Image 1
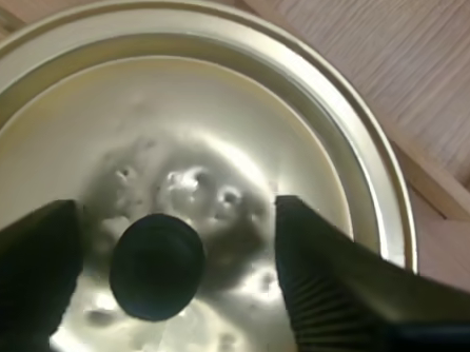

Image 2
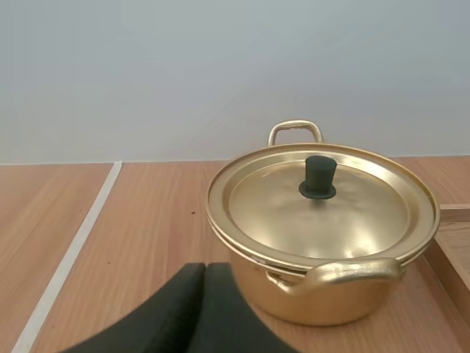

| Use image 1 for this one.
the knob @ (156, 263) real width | 2.5 centimetres. |
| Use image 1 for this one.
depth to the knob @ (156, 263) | 10.9 centimetres. |
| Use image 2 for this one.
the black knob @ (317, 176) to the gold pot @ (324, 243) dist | 5.1 centimetres. |
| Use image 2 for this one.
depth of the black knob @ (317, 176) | 27.0 centimetres. |
